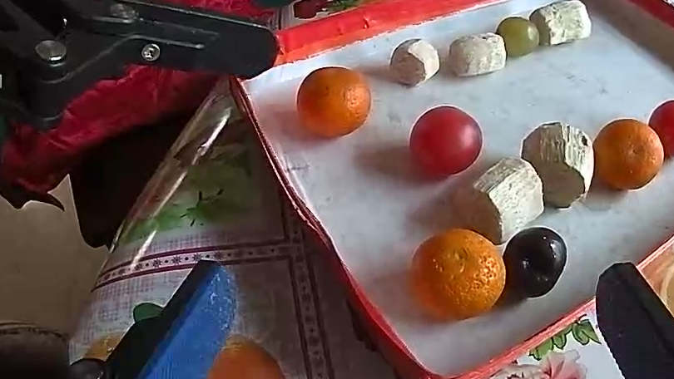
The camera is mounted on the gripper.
> Wedging a spacer between the red tomato at <443, 141> and the pale chunk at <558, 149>, should it be placed just left or right of the red tomato at <443, 141> in the image?
right
> Compared with the left side of the image, does the right side show more or less of the pale chunk?
more
> Which side of the orange at <457, 265> would you tap to send it away from the middle of the picture, right or left?
left
> If detections are sorted by top-left-origin y in descending order, which comes first, the orange at <457, 265> or the pale chunk?
the orange
